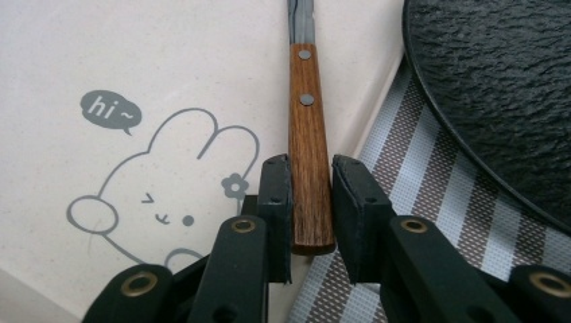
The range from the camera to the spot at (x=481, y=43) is 15cm.
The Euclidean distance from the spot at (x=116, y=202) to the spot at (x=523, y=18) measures 23cm.
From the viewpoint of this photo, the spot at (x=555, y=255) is 12cm away.
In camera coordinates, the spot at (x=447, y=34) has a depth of 15cm.
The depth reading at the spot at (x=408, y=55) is 13cm.
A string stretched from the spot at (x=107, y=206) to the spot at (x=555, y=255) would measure 19cm.
